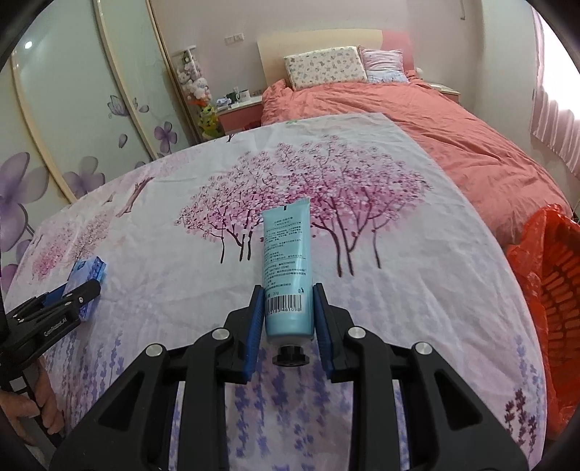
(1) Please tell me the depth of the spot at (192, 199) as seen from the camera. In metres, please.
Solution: 0.243 m
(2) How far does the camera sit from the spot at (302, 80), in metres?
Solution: 1.511 m
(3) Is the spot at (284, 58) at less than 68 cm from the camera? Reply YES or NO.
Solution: NO
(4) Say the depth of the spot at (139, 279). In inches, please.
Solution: 6.9 in
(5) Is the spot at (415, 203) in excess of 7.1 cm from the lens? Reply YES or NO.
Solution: YES
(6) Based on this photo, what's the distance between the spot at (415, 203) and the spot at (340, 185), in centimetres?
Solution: 7.4 cm
